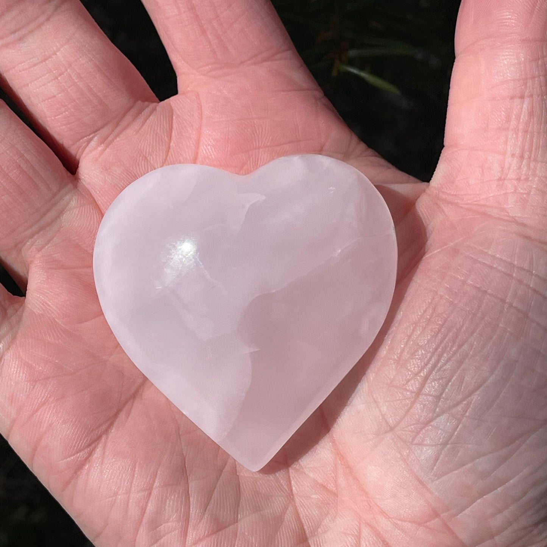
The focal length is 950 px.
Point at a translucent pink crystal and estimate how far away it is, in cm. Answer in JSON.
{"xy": [247, 291], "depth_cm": 17.9}
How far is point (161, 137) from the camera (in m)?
0.21
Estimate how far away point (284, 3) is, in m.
0.24
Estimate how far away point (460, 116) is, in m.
0.20
